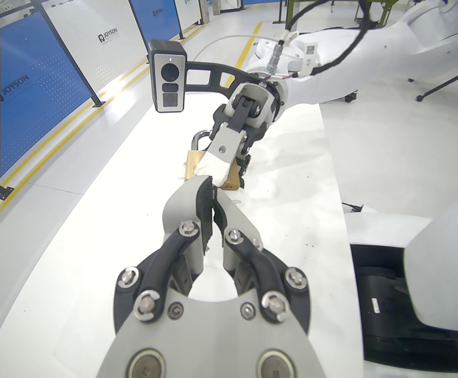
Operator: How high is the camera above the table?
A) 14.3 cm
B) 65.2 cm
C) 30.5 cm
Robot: C
